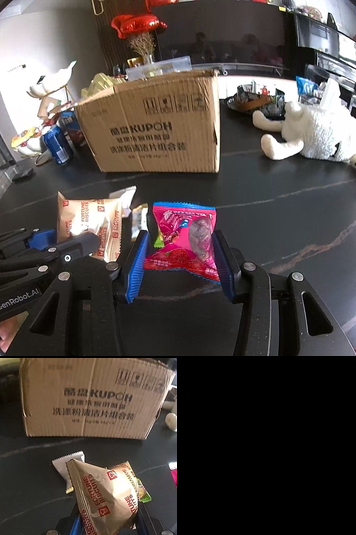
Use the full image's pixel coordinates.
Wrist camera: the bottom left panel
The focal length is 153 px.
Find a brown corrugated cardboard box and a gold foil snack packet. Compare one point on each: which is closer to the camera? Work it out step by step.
Brown corrugated cardboard box: at (91, 397), depth ≈ 20.7 cm
Gold foil snack packet: at (109, 497), depth ≈ 9.6 cm
Comparison: 9.6 < 20.7
Closer to the camera: gold foil snack packet
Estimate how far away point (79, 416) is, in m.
0.231
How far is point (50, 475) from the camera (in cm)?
21.3
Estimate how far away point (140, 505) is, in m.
0.107
